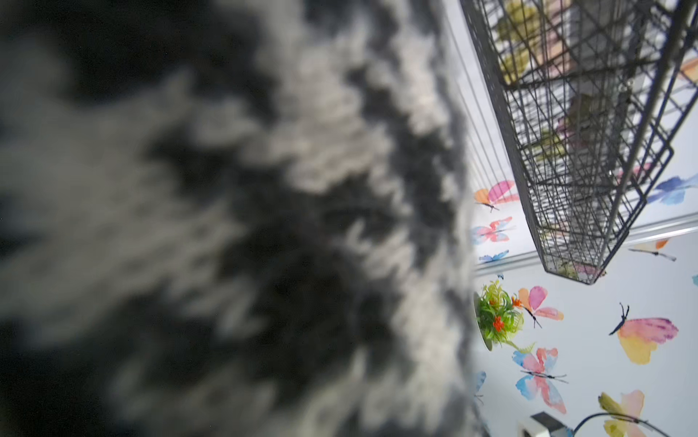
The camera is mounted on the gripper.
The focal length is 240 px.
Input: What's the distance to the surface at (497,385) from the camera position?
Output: 731 mm
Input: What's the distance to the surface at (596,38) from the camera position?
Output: 227 mm
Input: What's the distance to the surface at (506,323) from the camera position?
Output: 525 mm
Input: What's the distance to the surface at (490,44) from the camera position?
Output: 229 mm
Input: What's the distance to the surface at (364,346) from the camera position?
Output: 71 mm
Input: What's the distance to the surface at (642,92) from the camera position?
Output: 258 mm
